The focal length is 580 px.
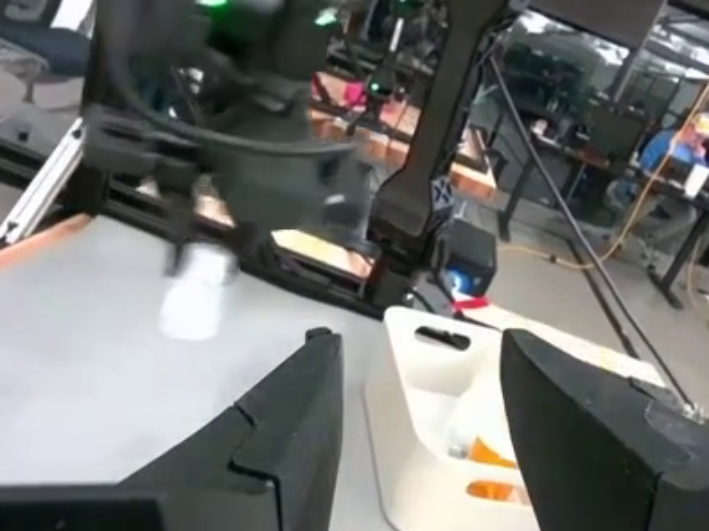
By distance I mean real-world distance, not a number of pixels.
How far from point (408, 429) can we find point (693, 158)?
13.256ft

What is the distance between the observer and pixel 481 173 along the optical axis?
1672mm

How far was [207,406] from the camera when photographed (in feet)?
1.49

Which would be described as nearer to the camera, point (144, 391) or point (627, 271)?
point (144, 391)

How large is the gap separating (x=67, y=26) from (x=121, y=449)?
10.541ft

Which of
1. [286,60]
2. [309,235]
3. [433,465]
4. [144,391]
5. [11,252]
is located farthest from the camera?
[309,235]

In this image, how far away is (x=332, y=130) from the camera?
1.62 m

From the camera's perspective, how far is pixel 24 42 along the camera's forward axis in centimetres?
263.2

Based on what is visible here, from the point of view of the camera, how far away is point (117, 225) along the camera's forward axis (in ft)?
2.18

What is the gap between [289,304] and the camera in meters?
0.63

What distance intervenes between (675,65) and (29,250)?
181.53 inches

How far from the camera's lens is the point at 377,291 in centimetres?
66.5

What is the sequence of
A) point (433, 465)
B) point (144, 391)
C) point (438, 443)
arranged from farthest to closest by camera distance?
1. point (438, 443)
2. point (144, 391)
3. point (433, 465)

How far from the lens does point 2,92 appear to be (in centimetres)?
276.4

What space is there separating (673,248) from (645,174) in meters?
0.72

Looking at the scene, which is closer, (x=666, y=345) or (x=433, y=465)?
(x=433, y=465)

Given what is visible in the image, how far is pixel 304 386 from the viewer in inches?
3.22

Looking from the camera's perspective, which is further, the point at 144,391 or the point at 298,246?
the point at 298,246

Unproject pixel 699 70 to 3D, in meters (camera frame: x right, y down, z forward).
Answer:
(2.481, -1.402, 4.043)

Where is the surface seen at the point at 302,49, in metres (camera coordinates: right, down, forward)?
(-0.029, -0.121, 0.327)

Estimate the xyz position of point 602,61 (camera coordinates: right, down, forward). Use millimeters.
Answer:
(1811, -1488, 4148)

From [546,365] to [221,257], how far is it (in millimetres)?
341

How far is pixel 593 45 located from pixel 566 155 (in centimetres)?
87.8
